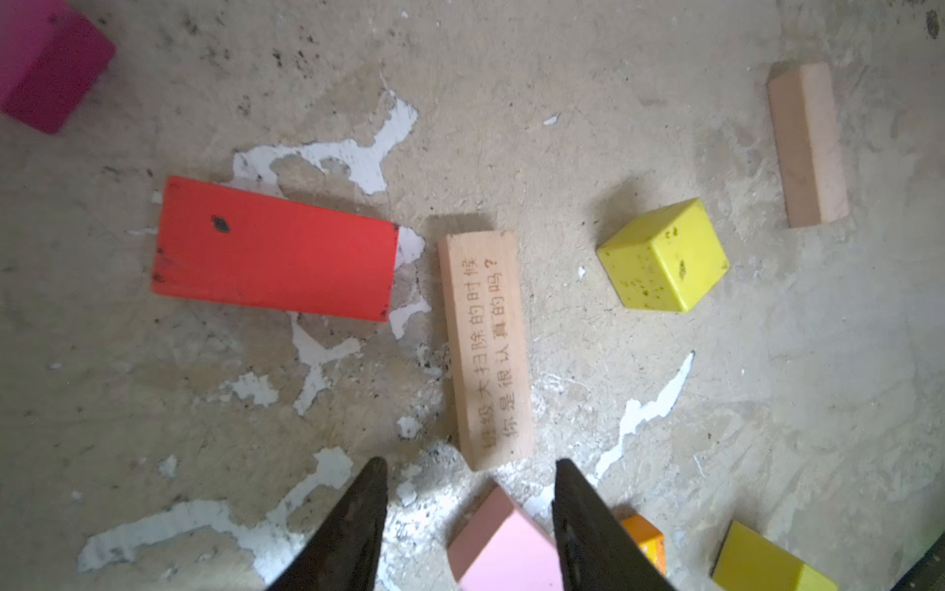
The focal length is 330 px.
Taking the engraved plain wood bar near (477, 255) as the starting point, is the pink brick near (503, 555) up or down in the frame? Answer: down
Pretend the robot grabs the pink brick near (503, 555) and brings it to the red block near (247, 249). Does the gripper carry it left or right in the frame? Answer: left
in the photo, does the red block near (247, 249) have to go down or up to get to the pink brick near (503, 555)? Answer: down
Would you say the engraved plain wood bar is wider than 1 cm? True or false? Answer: true
